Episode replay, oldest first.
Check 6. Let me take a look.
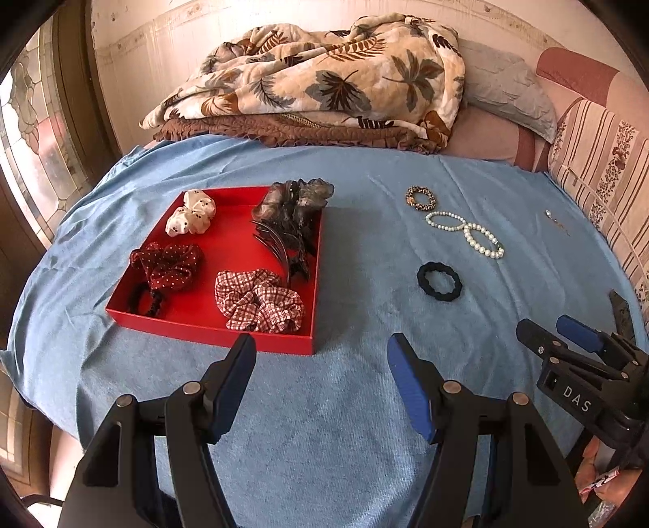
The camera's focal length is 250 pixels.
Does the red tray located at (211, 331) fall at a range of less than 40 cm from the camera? yes
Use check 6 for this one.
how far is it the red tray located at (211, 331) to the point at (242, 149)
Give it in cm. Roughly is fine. 48
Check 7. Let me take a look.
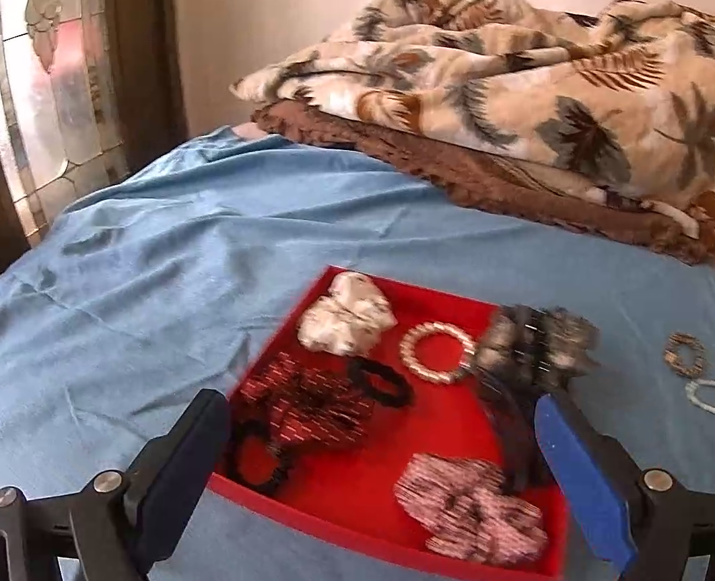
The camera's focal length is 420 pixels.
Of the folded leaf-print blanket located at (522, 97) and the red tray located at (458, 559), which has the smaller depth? red tray
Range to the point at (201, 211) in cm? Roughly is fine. 56
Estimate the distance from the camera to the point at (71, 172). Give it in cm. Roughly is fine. 82
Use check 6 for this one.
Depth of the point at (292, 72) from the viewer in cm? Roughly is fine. 45
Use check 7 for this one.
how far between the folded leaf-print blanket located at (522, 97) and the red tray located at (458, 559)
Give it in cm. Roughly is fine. 55
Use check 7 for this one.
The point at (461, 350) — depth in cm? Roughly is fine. 36
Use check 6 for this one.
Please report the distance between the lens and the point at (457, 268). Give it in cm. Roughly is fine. 29
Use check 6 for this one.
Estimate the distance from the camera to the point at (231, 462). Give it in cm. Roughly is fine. 15
